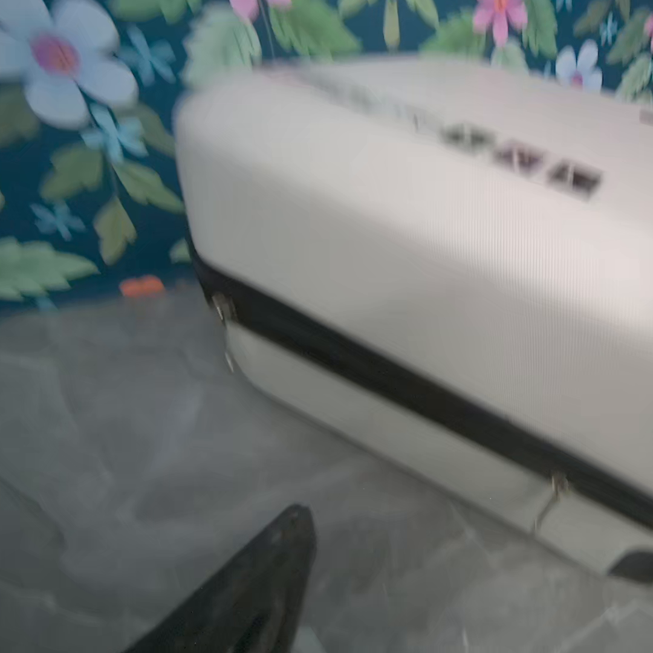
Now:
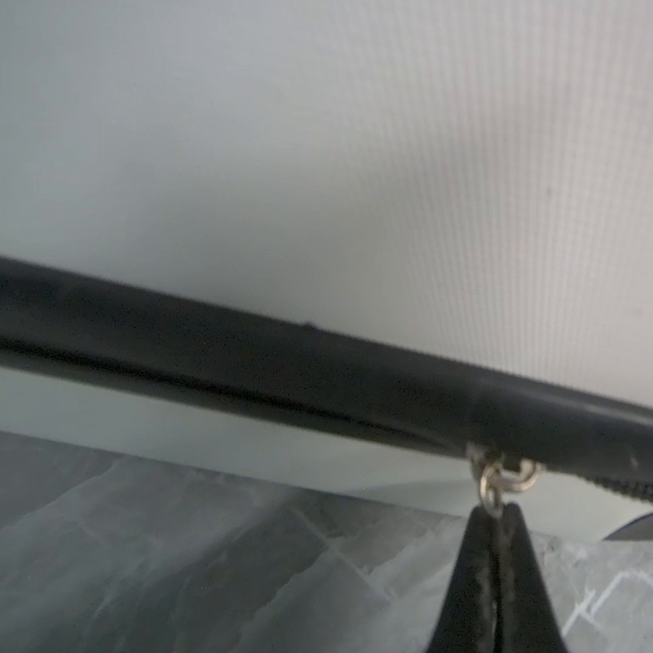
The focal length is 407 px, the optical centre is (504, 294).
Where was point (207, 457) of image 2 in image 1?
[413, 462]
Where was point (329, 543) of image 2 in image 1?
[468, 529]
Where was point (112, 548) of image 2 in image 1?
[363, 499]
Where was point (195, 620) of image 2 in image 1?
[402, 548]
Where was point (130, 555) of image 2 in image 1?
[371, 505]
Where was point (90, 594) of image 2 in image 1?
[355, 519]
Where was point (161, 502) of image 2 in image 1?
[385, 482]
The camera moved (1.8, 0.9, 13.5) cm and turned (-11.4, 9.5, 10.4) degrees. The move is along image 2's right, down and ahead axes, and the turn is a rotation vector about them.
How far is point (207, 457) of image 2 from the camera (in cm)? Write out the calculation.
In image 1: (413, 462)
Lens distortion: small, but non-square pixels can throw off triangulation
Depth by eye ≈ 15.5 cm
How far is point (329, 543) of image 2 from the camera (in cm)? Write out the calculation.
In image 1: (468, 529)
Lens distortion: small, but non-square pixels can throw off triangulation
Depth by eye ≈ 15.3 cm
